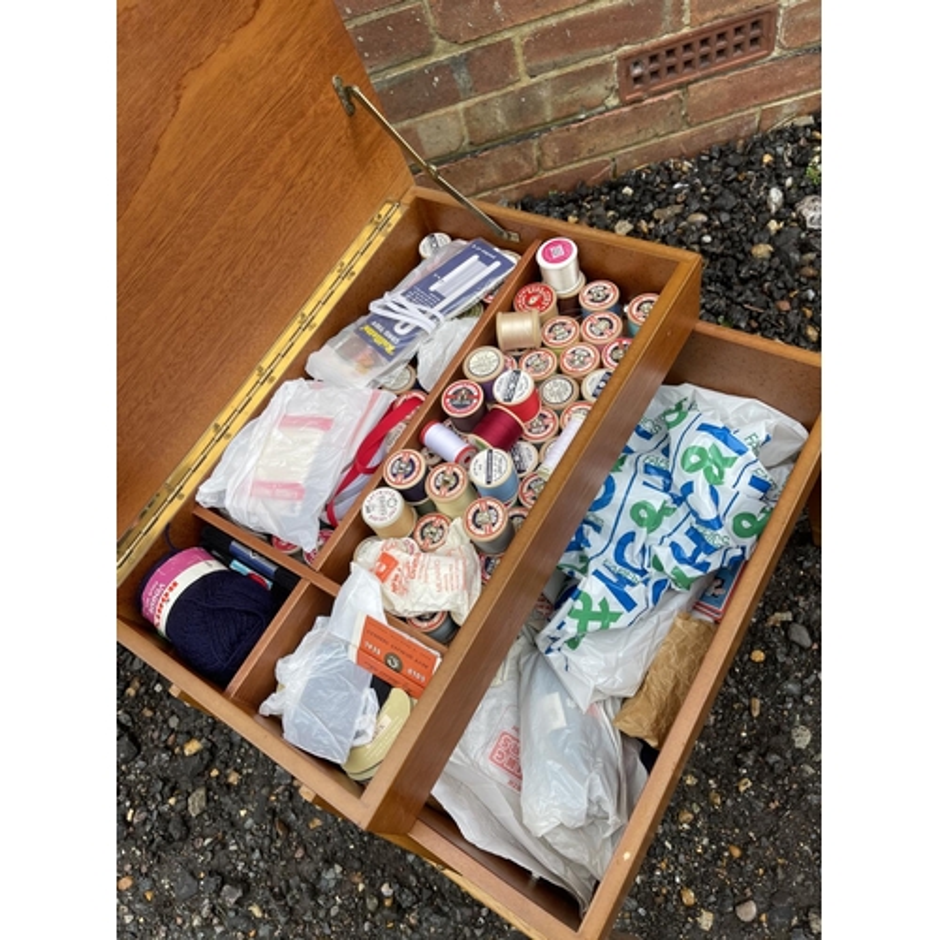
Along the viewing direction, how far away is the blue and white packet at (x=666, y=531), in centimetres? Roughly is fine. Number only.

91

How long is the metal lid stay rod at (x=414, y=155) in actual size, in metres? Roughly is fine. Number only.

0.17

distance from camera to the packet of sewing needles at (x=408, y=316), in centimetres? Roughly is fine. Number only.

94

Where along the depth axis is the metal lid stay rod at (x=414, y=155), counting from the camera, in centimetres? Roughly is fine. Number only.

88

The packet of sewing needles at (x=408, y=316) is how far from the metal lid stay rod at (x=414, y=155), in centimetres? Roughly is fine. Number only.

12

